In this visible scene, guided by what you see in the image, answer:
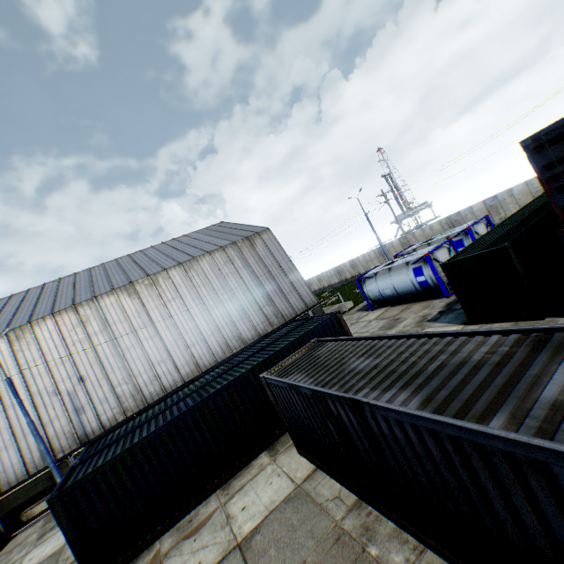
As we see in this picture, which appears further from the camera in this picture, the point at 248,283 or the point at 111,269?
the point at 111,269

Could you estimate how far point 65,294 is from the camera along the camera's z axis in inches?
993

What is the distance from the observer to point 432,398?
4.27 meters

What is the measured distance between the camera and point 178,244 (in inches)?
1319

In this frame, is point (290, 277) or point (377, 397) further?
point (290, 277)

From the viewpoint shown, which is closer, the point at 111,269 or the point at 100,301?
the point at 100,301

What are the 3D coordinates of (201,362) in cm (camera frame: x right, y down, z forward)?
(-660, 660, 2308)

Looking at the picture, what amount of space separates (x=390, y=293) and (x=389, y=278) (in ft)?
4.14

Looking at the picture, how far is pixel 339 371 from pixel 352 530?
3.31 m

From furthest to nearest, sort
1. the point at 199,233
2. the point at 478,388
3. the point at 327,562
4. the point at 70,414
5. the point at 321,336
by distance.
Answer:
the point at 199,233
the point at 70,414
the point at 321,336
the point at 327,562
the point at 478,388

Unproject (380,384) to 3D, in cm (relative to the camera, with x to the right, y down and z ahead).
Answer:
(189, 197, 542)

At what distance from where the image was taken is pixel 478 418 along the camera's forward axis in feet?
11.4

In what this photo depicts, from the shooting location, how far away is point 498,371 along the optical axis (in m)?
4.12

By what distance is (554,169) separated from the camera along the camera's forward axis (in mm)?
8297

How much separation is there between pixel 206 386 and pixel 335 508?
7.52 meters

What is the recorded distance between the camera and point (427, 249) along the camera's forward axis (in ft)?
61.4

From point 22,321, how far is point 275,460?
22.8 m

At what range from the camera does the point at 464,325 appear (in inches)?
499

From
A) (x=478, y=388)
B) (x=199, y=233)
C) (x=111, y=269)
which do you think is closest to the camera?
(x=478, y=388)

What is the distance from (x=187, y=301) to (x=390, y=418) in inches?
893

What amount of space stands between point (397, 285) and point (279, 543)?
657 inches

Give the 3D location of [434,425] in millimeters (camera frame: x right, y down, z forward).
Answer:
(1998, 1882, 3707)

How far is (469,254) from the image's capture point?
12062 mm
